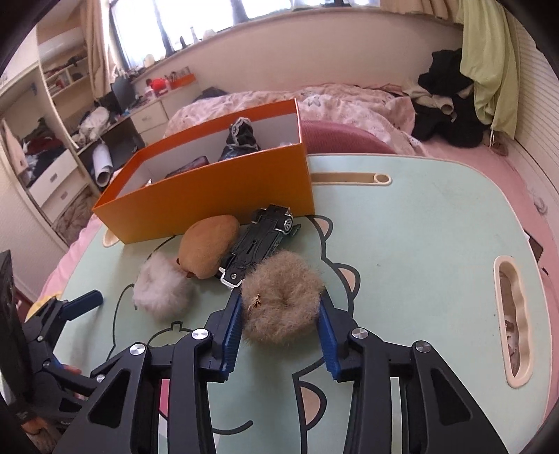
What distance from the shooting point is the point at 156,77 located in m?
1.198

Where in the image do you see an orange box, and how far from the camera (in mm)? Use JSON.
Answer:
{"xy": [210, 199], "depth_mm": 164}

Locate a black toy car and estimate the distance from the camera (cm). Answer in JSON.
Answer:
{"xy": [259, 248], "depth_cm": 14.1}

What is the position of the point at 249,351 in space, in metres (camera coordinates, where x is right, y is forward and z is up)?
(-0.018, 0.120, -0.071)

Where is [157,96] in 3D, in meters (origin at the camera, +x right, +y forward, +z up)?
(-0.818, 1.041, 0.949)

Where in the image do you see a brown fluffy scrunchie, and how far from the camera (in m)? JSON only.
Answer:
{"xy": [283, 311], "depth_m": 0.105}

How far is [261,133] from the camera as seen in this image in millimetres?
236

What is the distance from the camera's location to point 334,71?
968 mm

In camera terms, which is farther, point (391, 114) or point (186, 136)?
point (391, 114)

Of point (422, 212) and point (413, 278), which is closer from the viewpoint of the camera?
point (413, 278)

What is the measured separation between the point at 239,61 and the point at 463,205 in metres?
1.513

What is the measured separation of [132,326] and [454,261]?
0.269 metres

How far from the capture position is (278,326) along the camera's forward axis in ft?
0.329

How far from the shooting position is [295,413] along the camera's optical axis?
89mm

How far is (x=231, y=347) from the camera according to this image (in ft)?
0.263

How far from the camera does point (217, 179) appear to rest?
0.148 metres

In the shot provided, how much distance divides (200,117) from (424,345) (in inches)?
41.28

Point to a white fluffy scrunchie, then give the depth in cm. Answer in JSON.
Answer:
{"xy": [161, 286], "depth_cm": 13.2}

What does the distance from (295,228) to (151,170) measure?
25.2 centimetres

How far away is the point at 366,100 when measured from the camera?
0.642 m
